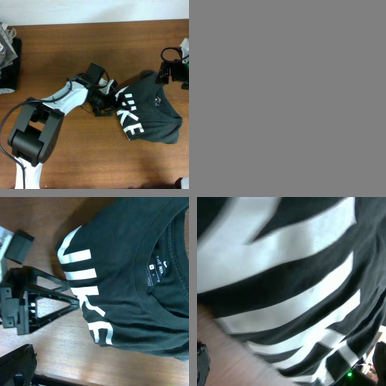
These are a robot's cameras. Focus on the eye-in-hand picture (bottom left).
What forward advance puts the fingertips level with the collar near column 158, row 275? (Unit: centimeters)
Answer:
About 17.0 centimeters along the axis.
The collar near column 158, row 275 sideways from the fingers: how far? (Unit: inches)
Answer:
Roughly 2.6 inches to the right.
